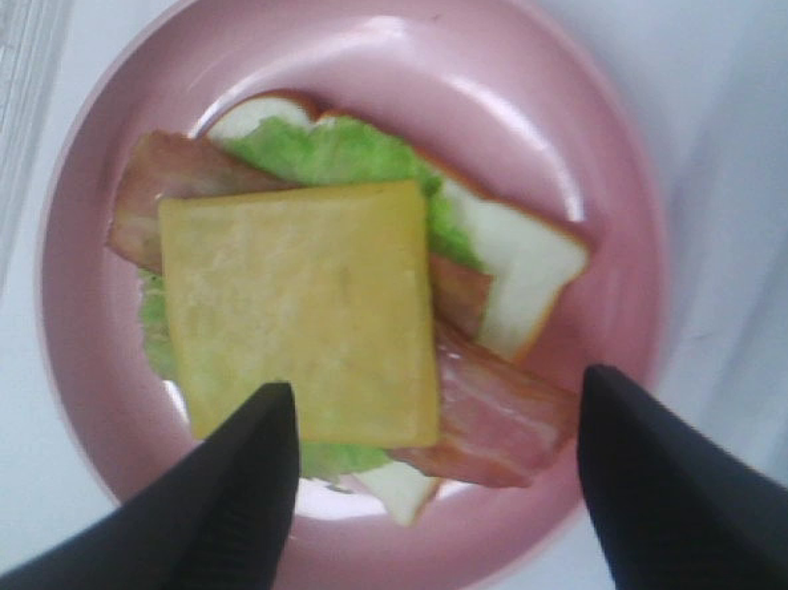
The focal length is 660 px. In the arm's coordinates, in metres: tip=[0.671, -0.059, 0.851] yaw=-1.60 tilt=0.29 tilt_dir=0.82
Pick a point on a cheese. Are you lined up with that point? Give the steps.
Cheese: pixel (296, 286)
Where the gripper would land: (478, 308)
Offset right in the image ~ -0.054 m
Offset up in the image ~ 0.005 m
Image right, in the arm's axes = (cos(yaw), sin(yaw)) = (cos(-1.60), sin(-1.60)) = (-0.029, -1.000)
Image up, in the arm's axes = (-sin(yaw), cos(yaw)) = (1.000, -0.029)
Move = offset right * image right + offset up * image up = -0.054 * (-0.029, -1.000) + 0.005 * (1.000, -0.029) = (0.007, 0.054) m
Goal = tip + move = (0.671, -0.059) + (0.007, 0.054) = (0.678, -0.005) m
Distance to move = sqrt(0.007**2 + 0.054**2) = 0.054 m
Lined up (within 0.02 m)? 0.054 >= 0.02, so no
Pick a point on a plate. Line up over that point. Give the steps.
Plate: pixel (415, 44)
Where the gripper would land: (478, 308)
Offset right in the image ~ -0.026 m
Offset up in the image ~ 0.080 m
Image right, in the arm's axes = (cos(yaw), sin(yaw)) = (cos(-1.60), sin(-1.60)) = (-0.029, -1.000)
Image up, in the arm's axes = (-sin(yaw), cos(yaw)) = (1.000, -0.029)
Move = offset right * image right + offset up * image up = -0.026 * (-0.029, -1.000) + 0.080 * (1.000, -0.029) = (0.081, 0.024) m
Goal = tip + move = (0.671, -0.059) + (0.081, 0.024) = (0.752, -0.035) m
Distance to move = sqrt(0.081**2 + 0.024**2) = 0.084 m
Lined up before the move (within 0.02 m)? 0.084 >= 0.02, so no
